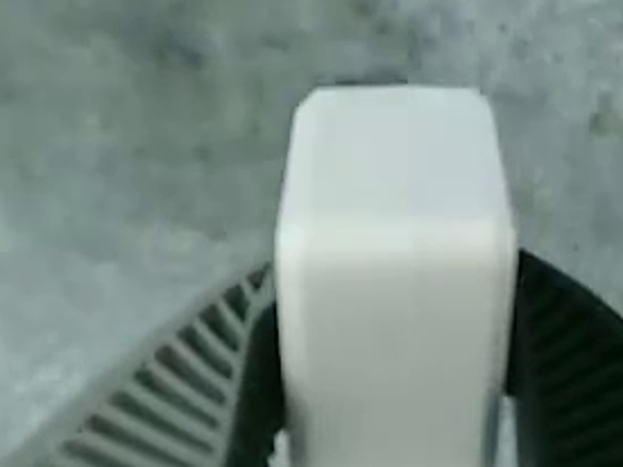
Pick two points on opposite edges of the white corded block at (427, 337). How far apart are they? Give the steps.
Actual span ≈ 2.3 cm
Edge pixels: (282, 337), (506, 337)
Span in the image = 506 − 282 = 224 px
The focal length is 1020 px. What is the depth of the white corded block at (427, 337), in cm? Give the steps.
Depth = focal length × actual span ÷ span in the image = 1020 × 2.3 ÷ 224 = 10.5 cm
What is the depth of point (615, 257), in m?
0.15
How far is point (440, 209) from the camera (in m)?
0.10
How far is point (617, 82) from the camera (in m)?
0.14
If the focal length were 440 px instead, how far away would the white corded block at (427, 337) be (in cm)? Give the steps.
Depth = focal length × actual span ÷ span in the image = 440 × 2.3 ÷ 224 = 4.5 cm
